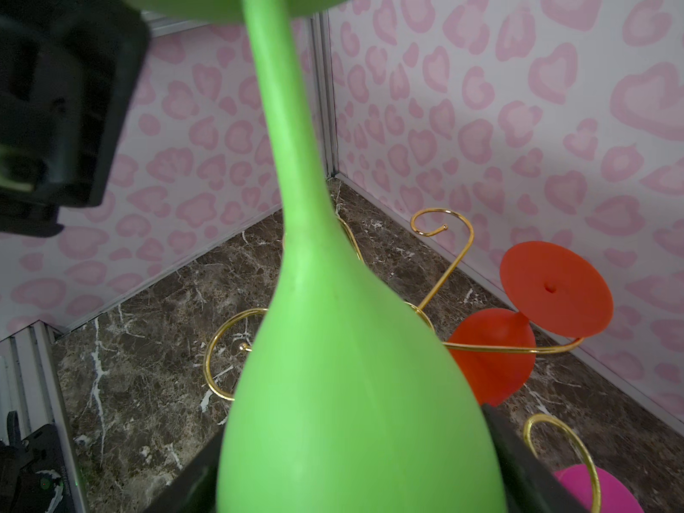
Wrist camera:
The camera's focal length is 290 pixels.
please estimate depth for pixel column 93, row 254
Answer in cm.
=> 61.4
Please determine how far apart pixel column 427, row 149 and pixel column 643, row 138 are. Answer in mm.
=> 326
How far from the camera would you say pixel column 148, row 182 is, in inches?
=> 23.9
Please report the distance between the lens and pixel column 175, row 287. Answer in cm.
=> 64.2
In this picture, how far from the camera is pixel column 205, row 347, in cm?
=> 55.6
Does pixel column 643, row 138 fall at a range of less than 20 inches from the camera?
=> yes
